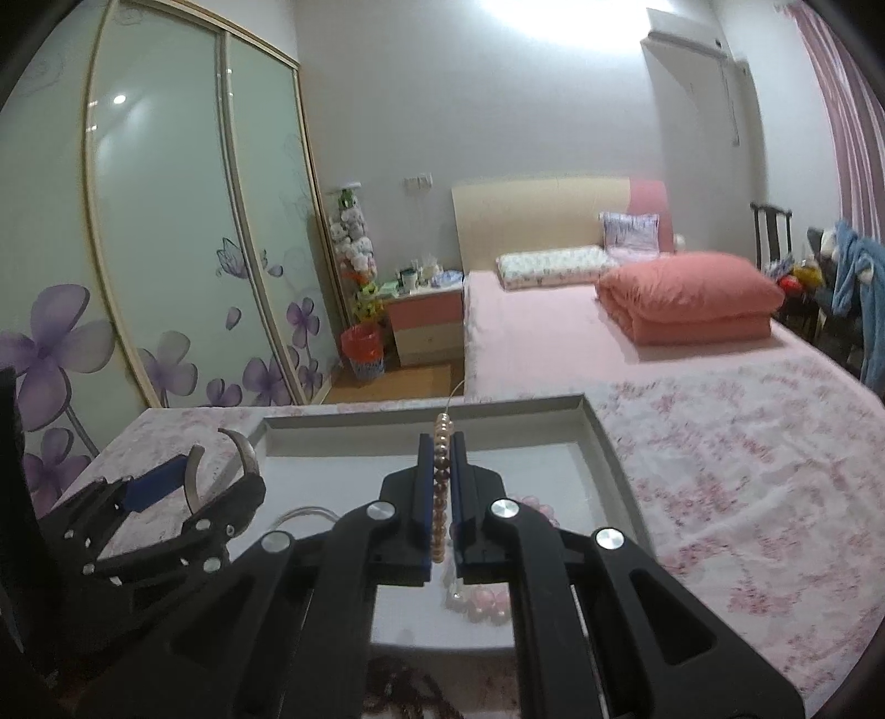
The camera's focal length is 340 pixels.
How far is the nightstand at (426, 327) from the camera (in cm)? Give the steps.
Real span ≈ 46.4 cm
Endpoints: (422, 289), (431, 363)
Span in pixels = √((431 − 422)² + (363 − 289)²) = 75 px
Distance = focal length × real span ÷ span in pixels = 340 × 46.4 ÷ 75 = 210.3 cm
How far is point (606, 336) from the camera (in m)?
1.13
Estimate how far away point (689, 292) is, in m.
0.90
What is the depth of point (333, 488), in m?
0.27
